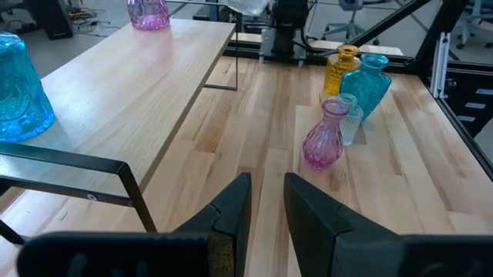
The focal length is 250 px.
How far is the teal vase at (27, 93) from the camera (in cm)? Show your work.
Physical span ≈ 7.8 cm
Edge pixels: (27, 51), (27, 138)
Span in pixels = 138 - 51 = 87 px
Distance from the camera = focal length × physical span / span in pixels = 250 × 7.8 / 87 = 22.4 cm
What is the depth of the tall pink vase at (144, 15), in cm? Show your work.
Physical span ≈ 6.5 cm
Edge pixels: (129, 15), (168, 15)
Span in pixels = 168 - 129 = 39 px
Distance from the camera = focal length × physical span / span in pixels = 250 × 6.5 / 39 = 41.7 cm
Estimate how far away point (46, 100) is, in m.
0.238
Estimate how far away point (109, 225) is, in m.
0.322
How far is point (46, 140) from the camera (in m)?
0.229
